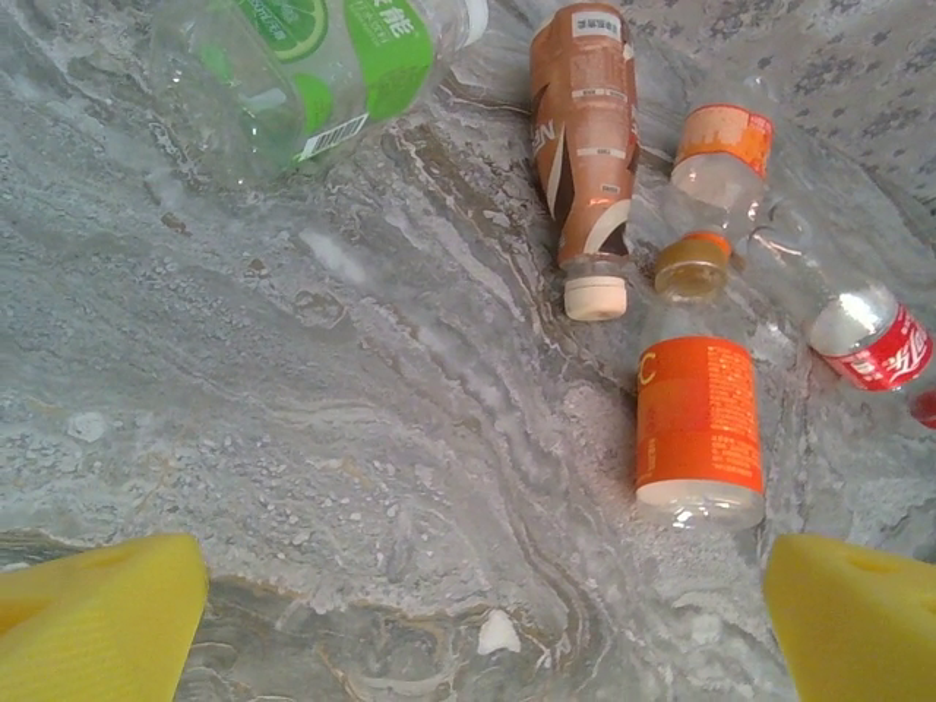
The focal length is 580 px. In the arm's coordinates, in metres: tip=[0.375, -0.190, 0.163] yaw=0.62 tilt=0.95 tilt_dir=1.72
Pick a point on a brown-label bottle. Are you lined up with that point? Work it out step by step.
Brown-label bottle: pixel (587, 146)
Where the gripper would land, going straight down: (273, 567)
Offset right in the picture: about 0.118 m
Offset up in the picture: about 0.201 m
Picture right, in the arm's axes = (cos(yaw), sin(yaw)) = (cos(0.62), sin(0.62)) = (0.814, 0.581)
Picture up, in the arm's axes = (-sin(yaw), cos(yaw)) = (-0.581, 0.814)
Move = offset right * picture right + offset up * picture up = 0.118 * (0.814, 0.581) + 0.201 * (-0.581, 0.814) = (-0.021, 0.232) m
Target = tip + move = (0.375, -0.190) + (-0.021, 0.232) = (0.354, 0.042) m
Length of the move = sqrt((-0.021)^2 + 0.232^2) = 0.233 m
Lined up (within 0.02 m)? 0.233 >= 0.02, so no
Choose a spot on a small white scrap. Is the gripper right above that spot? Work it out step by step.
Small white scrap: pixel (499, 635)
Where the gripper would land, going straight down: (273, 567)
Offset right in the picture: about 0.098 m
Offset up in the picture: about -0.027 m
Picture right, in the arm's axes = (cos(yaw), sin(yaw)) = (cos(0.62), sin(0.62)) = (0.814, 0.581)
Picture up, in the arm's axes = (-sin(yaw), cos(yaw)) = (-0.581, 0.814)
Move = offset right * picture right + offset up * picture up = 0.098 * (0.814, 0.581) + (-0.027) * (-0.581, 0.814) = (0.095, 0.035) m
Target = tip + move = (0.375, -0.190) + (0.095, 0.035) = (0.470, -0.155) m
Length of the move = sqrt(0.095^2 + 0.035^2) = 0.101 m
Lined up (within 0.02 m)? 0.101 >= 0.02, so no
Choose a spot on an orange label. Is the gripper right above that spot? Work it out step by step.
Orange label: pixel (696, 401)
Where the gripper would land, going straight down: (273, 567)
Offset right in the picture: about 0.175 m
Offset up in the picture: about 0.075 m
Picture right, in the arm's axes = (cos(yaw), sin(yaw)) = (cos(0.62), sin(0.62)) = (0.814, 0.581)
Picture up, in the arm's axes = (-sin(yaw), cos(yaw)) = (-0.581, 0.814)
Move = offset right * picture right + offset up * picture up = 0.175 * (0.814, 0.581) + 0.075 * (-0.581, 0.814) = (0.099, 0.163) m
Target = tip + move = (0.375, -0.190) + (0.099, 0.163) = (0.474, -0.027) m
Length of the move = sqrt(0.099^2 + 0.163^2) = 0.191 m
Lined up (within 0.02 m)? 0.191 >= 0.02, so no
